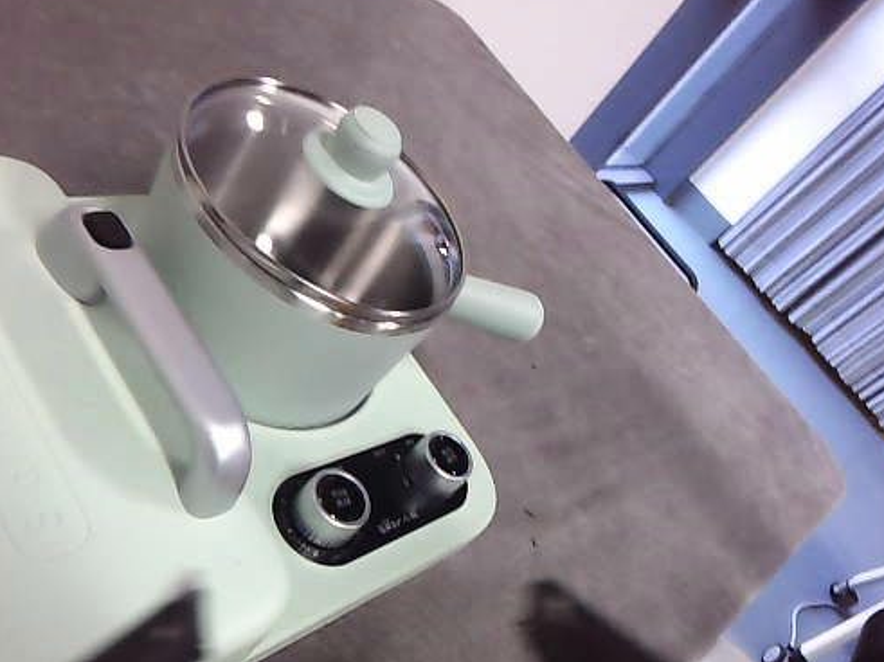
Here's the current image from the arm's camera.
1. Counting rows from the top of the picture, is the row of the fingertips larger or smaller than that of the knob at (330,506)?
Larger.
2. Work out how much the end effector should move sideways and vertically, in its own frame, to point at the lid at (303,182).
Left 3.2 cm, then up 3.9 cm.
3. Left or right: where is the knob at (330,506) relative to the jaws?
Left.
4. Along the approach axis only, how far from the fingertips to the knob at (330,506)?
23.2 cm.
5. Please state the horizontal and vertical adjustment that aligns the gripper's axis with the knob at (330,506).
Left 1.9 cm, then down 10.1 cm.
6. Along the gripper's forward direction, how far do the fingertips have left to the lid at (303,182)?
28.1 cm.
